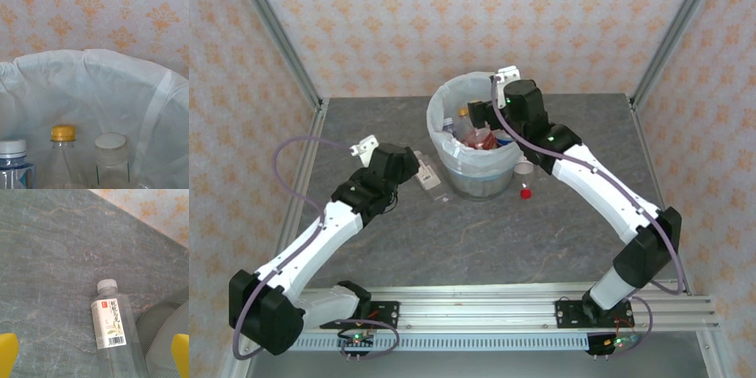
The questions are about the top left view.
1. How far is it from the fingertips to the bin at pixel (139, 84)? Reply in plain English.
Straight-line range from the fingertips to the bin at pixel (139, 84): 13.6cm.
